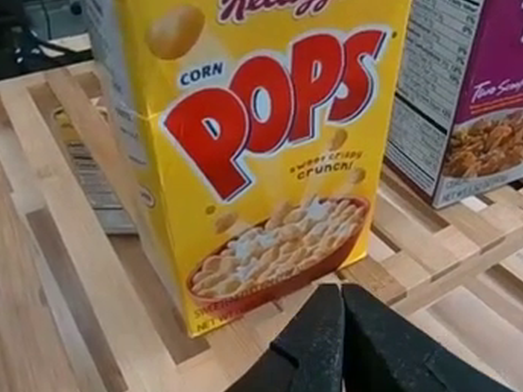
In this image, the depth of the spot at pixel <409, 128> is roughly 20 cm.
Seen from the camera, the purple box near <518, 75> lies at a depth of 17 cm.
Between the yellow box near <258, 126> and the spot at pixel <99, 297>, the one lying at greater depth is the spot at pixel <99, 297>.
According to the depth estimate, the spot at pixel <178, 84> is 11 cm from the camera.
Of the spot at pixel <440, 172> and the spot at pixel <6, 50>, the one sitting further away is the spot at pixel <6, 50>.
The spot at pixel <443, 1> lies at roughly 17 cm from the camera.
